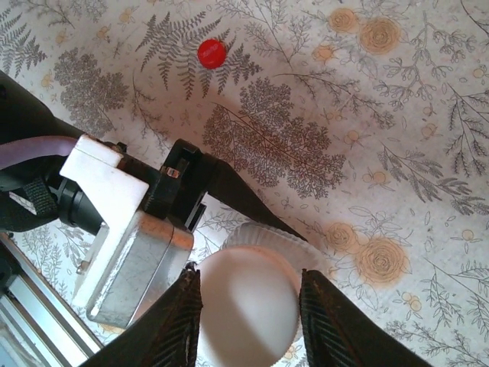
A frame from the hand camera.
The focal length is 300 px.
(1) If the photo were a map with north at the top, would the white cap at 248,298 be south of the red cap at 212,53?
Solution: Yes.
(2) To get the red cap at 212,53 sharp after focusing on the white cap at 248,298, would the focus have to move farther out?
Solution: Yes.
